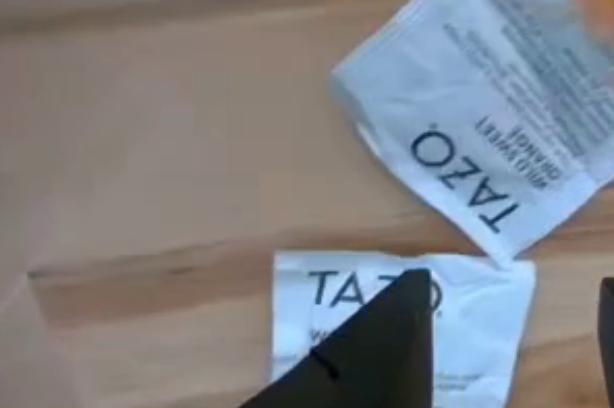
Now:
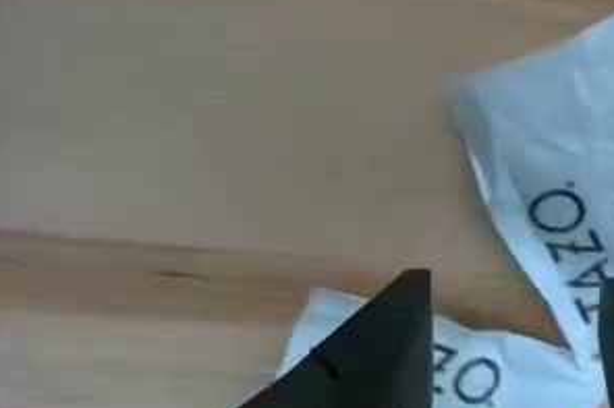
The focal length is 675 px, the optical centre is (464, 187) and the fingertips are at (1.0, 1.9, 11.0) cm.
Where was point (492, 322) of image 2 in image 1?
[420, 248]
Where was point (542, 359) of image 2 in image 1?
[474, 271]
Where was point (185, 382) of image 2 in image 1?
[206, 353]
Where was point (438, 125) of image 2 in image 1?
[325, 110]
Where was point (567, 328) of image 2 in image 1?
[480, 240]
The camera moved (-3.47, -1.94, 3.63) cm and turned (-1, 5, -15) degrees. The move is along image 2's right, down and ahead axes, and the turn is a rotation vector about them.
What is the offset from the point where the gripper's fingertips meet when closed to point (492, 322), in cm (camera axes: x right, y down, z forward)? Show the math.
In image 1: (420, 248)
Lens distortion: small
Without the rotation = (420, 248) rotated by (1, -5, 15) degrees = (348, 216)
Disparity in x = 348 − 492 = -144 px
Pixels from centre = 348 − 464 = -116 px
Depth = (focal length × move right − pixels from centre × move ahead) / disparity = (675 × (-3.47) − (-116) × 3.63) / (-144) = (-2342.25 − (-421.08)) / (-144) = -1921.17 / (-144) = 13.3 cm
Right of the camera = (x − centre x) × depth / focal length = (492 − 464) × 13.3 / 675 = 0.6 cm
Down from the camera = (y − centre y) × depth / focal length = (322 − 187) × 13.3 / 675 = 2.7 cm
Offset = (right, down, depth) − fingertips = (0.6, 2.7, 13.3) − (1.0, 1.9, 11.0) = (-0.4, 0.8, 2.3) cm
Between the fingers? no
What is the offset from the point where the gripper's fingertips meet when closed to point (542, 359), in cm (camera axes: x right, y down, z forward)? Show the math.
In image 1: (474, 271)
Lens distortion: small
Without the rotation = (474, 271) rotated by (1, -5, 15) degrees = (395, 252)
Disparity in x = 395 − 542 = -147 px
Pixels from centre = 395 − 464 = -69 px
Depth = (focal length × move right − pixels from centre × move ahead) / disparity = (675 × (-3.47) − (-69) × 3.63) / (-147) = (-2342.25 − (-250.47)) / (-147) = -2091.78 / (-147) = 14.2 cm
Right of the camera = (x − centre x) × depth / focal length = (542 − 464) × 14.2 / 675 = 1.6 cm
Down from the camera = (y − centre y) × depth / focal length = (359 − 187) × 14.2 / 675 = 3.6 cm
Offset = (right, down, depth) − fingertips = (1.6, 3.6, 14.2) − (1.0, 1.9, 11.0) = (0.6, 1.7, 3.2) cm
Between the fingers? no
